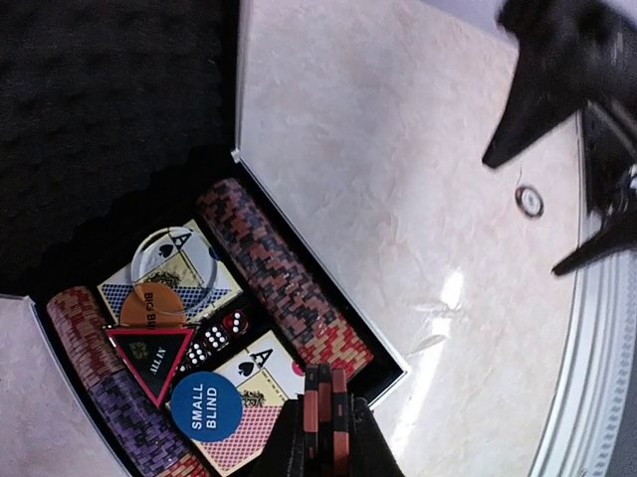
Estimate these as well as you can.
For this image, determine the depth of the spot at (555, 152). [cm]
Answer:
Approximately 36.5 centimeters.
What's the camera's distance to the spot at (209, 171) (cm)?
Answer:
Roughly 24.5 centimeters.
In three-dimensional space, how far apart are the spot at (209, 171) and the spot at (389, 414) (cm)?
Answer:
I'd say 22.8 centimeters.
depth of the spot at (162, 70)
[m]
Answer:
Around 0.140 meters.
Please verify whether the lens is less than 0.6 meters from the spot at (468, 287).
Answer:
yes
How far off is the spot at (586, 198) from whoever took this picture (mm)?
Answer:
I'd estimate 351 millimeters.
